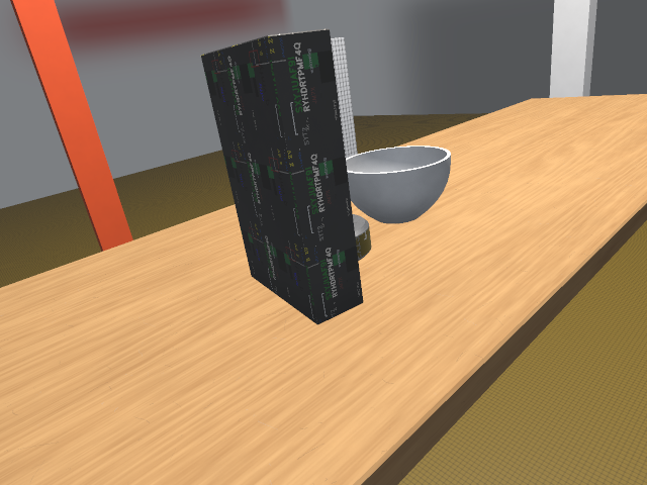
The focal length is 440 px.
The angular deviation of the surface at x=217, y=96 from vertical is 0 deg.
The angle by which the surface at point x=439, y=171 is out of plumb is 4 deg.
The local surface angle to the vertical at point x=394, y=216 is 45 deg.
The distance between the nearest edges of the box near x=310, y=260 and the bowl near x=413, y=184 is 10.3 cm.
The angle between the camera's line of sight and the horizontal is 22 deg.
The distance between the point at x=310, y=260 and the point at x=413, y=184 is 20.9 cm.
